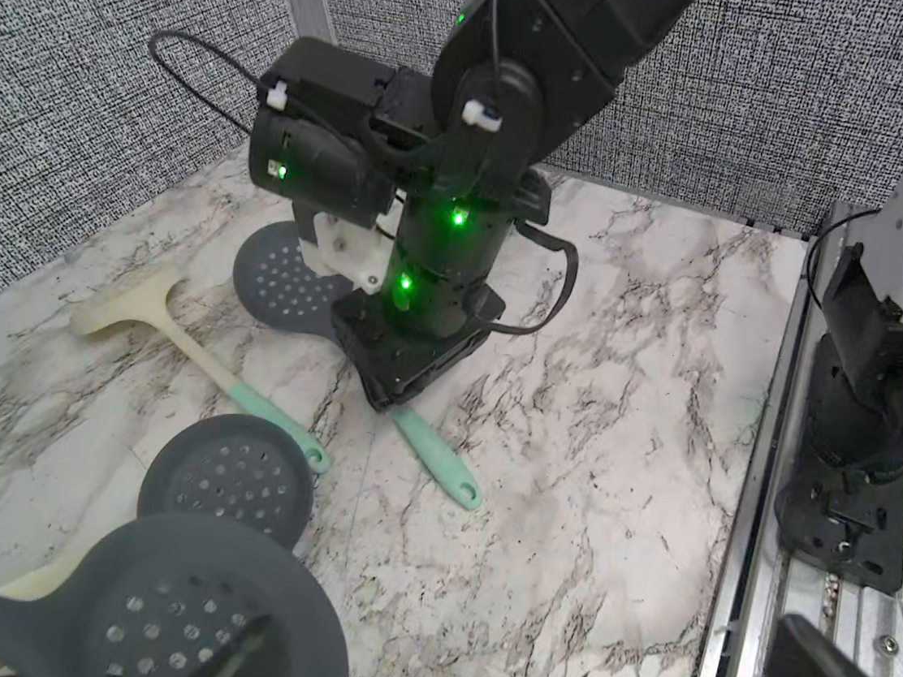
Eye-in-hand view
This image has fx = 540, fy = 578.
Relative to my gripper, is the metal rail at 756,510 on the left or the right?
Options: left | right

right

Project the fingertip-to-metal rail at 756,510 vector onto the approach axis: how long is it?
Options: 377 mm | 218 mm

218 mm

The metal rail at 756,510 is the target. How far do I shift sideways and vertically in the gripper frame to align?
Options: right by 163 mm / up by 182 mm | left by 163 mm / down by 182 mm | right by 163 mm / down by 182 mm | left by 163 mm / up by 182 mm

right by 163 mm / down by 182 mm

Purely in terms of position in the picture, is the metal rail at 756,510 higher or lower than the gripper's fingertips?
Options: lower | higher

higher

